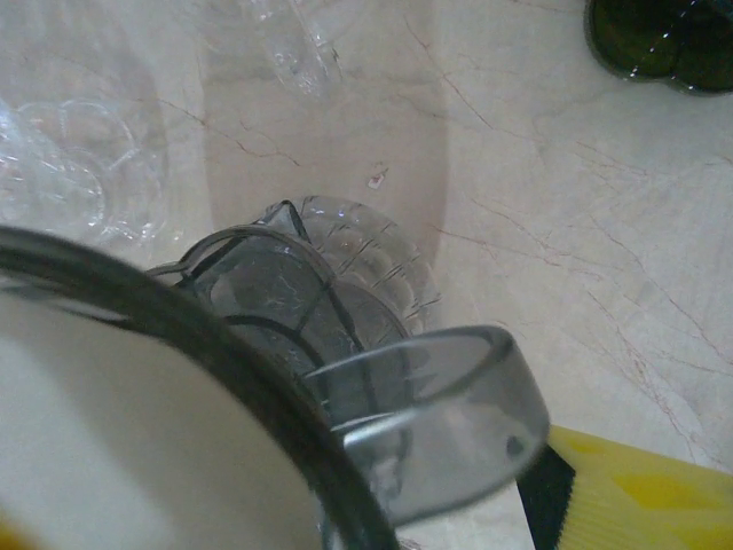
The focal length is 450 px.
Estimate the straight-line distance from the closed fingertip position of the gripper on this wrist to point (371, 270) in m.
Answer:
0.126

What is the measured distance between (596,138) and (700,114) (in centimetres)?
3.9

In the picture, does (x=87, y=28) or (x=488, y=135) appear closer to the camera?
(x=488, y=135)

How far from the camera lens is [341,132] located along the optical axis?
0.673 ft

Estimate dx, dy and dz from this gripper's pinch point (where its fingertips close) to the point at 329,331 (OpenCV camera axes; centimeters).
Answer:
(-1.0, -2.1, 2.4)

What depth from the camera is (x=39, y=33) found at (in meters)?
0.221

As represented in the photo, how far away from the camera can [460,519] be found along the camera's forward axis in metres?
0.231

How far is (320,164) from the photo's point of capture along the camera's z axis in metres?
0.210

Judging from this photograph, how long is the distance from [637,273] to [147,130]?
9.39 inches

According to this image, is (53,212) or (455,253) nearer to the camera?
(455,253)

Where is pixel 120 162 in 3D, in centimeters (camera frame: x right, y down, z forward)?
(-12.2, -5.8, 22.6)

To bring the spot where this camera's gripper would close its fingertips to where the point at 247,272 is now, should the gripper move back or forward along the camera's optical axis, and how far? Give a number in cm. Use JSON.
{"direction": "forward", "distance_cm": 2.8}

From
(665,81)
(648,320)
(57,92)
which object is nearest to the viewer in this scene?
(665,81)

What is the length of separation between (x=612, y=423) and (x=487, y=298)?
83mm

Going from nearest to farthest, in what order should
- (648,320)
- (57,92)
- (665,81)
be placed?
(665,81)
(648,320)
(57,92)

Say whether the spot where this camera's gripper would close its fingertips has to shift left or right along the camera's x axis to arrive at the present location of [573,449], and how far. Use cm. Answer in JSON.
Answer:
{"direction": "right", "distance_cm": 3.5}

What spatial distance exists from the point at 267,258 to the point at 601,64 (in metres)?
0.159

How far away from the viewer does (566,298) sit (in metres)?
0.202

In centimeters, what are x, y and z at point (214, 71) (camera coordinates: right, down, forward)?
(-6.9, -9.6, 21.0)

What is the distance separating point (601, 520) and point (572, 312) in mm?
154

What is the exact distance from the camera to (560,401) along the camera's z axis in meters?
0.211

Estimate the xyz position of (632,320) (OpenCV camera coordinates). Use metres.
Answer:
(0.121, 0.019, 0.199)

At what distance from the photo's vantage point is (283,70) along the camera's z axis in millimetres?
205

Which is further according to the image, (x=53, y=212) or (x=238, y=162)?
(x=53, y=212)

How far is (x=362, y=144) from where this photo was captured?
20.5cm

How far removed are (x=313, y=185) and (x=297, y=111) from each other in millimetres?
34

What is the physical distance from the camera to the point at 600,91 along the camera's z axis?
0.184m
